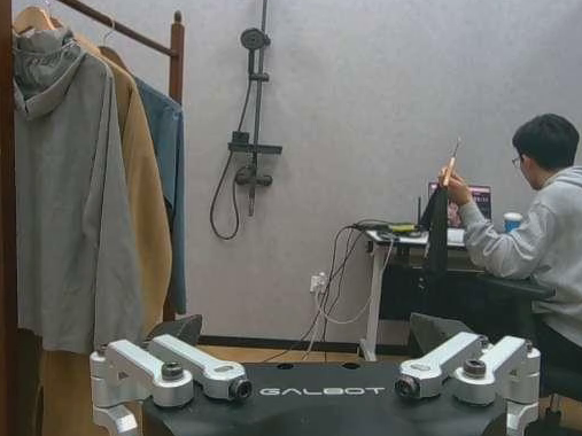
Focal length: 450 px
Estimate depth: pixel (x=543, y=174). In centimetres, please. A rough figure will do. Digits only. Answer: 157
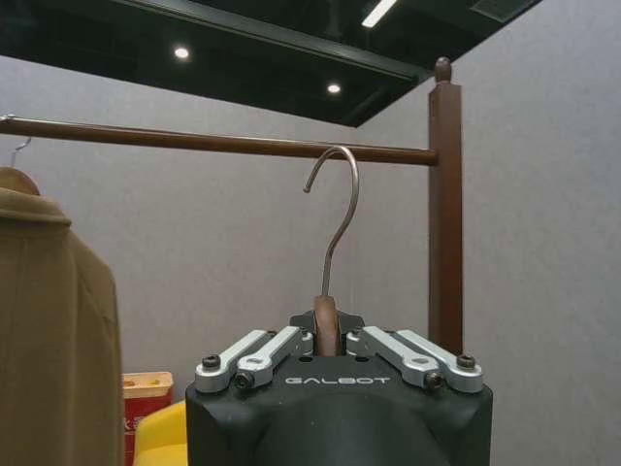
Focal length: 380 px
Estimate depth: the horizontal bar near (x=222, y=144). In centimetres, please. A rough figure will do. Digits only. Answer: 51
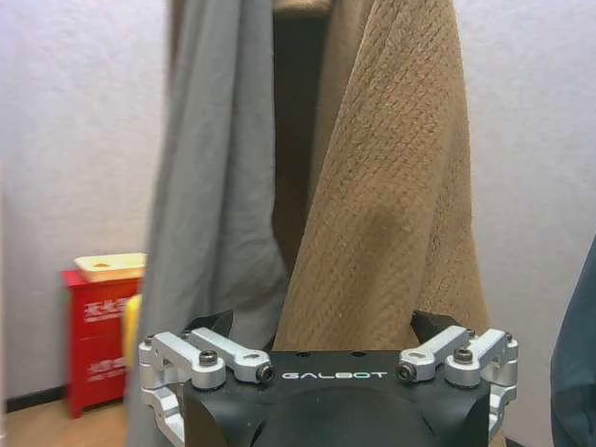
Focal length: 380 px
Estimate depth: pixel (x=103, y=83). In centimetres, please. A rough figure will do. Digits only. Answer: 126
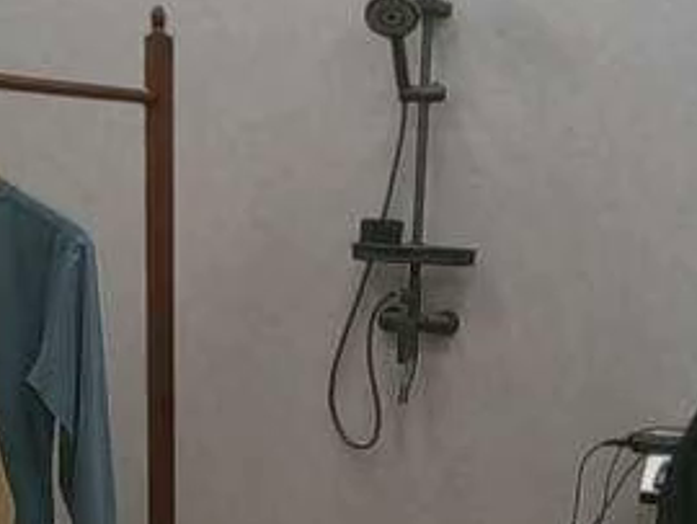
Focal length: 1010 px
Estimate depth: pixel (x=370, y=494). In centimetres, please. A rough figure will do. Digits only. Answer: 248
